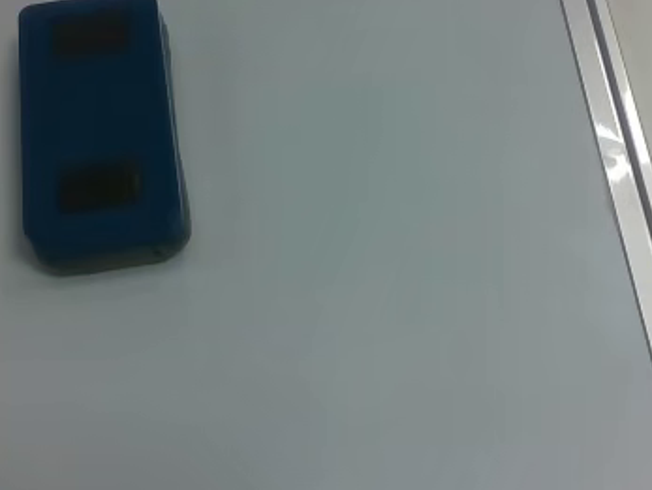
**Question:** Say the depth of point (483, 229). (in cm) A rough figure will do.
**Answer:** 41 cm.

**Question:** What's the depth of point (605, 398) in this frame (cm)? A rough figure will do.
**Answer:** 38 cm.

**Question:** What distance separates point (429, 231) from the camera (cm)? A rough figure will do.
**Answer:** 41 cm.

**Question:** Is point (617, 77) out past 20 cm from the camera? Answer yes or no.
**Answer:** Yes.

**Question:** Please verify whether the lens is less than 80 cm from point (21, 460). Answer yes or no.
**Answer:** Yes.

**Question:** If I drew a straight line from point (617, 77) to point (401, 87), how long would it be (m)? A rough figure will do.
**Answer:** 0.08 m.

